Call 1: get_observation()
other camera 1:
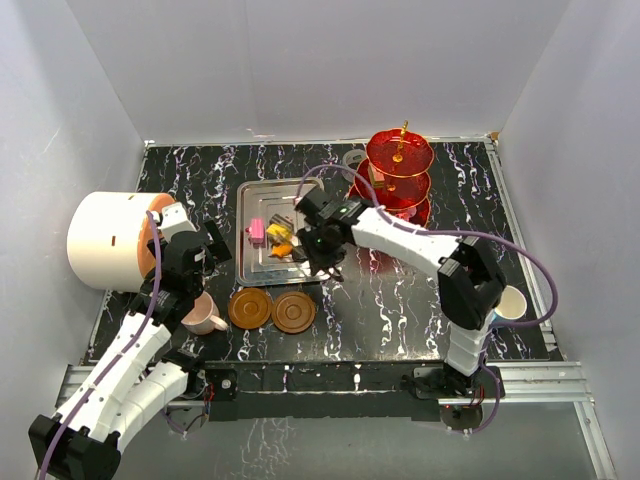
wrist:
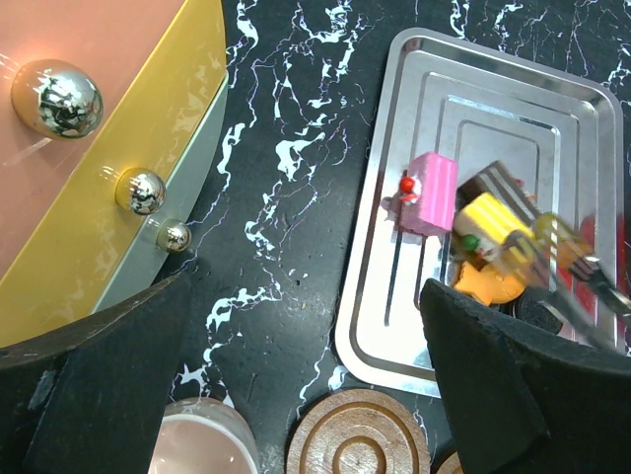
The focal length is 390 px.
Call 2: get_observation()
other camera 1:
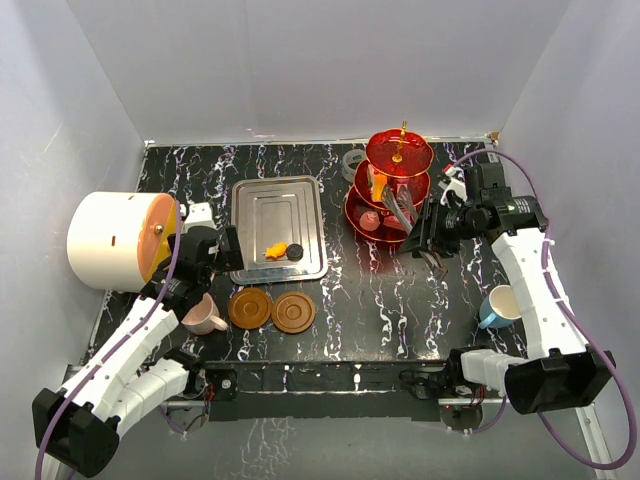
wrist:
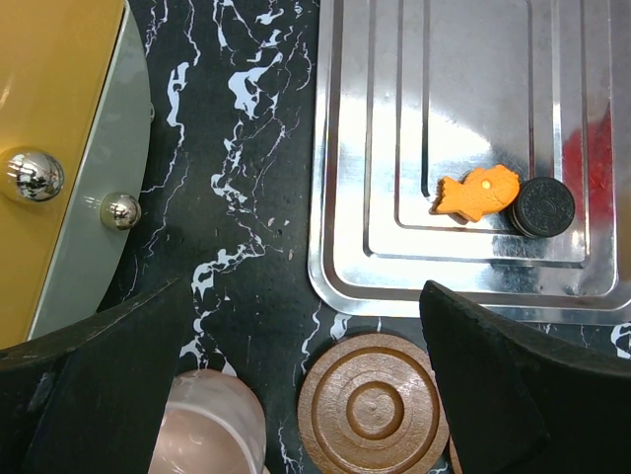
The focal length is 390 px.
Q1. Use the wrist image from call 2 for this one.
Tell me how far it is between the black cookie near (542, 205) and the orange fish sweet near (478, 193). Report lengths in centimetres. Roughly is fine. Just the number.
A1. 5

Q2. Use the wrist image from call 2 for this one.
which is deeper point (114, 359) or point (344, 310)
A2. point (344, 310)

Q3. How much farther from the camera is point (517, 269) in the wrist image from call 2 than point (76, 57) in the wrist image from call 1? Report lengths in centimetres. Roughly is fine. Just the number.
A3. 17

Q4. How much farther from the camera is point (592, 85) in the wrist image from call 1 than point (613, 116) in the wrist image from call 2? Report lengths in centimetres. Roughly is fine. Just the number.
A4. 10

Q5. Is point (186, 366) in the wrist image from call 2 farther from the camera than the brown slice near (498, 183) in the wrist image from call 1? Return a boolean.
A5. False

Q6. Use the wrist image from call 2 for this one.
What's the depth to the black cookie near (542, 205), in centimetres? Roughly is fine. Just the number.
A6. 28

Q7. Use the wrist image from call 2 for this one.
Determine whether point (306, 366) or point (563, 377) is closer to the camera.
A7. point (563, 377)

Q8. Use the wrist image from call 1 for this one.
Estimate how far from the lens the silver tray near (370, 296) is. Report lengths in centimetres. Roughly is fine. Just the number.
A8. 32

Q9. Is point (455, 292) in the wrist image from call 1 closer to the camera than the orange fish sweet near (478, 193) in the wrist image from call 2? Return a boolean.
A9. True

